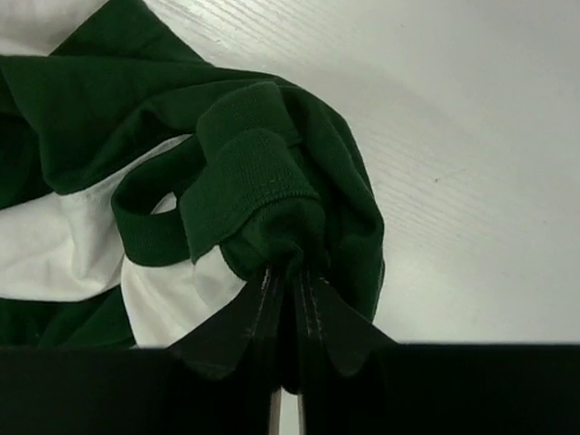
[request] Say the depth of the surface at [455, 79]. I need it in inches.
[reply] ~10.3 in
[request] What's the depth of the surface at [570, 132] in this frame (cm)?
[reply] ~27.2 cm
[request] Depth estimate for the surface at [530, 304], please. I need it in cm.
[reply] ~28.8 cm
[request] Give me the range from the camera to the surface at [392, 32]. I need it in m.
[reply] ~0.255 m
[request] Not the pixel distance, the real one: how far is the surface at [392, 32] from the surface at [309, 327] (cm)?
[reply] ~21.4 cm
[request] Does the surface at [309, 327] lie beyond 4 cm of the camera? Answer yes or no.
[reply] yes
